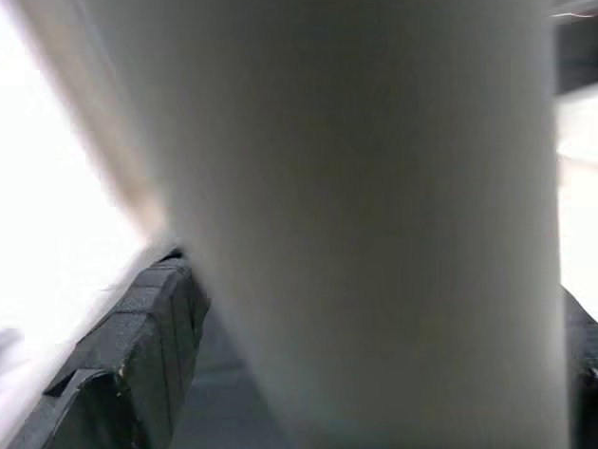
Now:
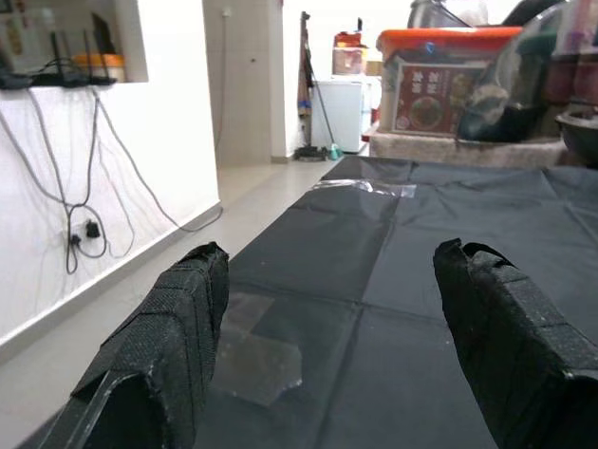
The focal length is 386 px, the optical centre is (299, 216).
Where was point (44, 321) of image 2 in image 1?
out of view
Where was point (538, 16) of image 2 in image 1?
out of view
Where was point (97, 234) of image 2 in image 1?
out of view
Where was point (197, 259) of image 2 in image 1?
on the gripper
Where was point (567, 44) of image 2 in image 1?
out of view
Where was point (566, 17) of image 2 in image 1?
out of view
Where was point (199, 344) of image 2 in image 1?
on the gripper
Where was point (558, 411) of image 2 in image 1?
on the gripper
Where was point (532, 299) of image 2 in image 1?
on the gripper
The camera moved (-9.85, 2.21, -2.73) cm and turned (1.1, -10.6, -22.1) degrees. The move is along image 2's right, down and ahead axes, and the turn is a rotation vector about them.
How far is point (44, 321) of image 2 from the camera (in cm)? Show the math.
In image 1: out of view, so can't triangulate
Depth by eye ≈ 134.4 cm
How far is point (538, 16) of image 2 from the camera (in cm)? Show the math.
In image 1: out of view, so can't triangulate
Depth by eye ≈ 98.6 cm
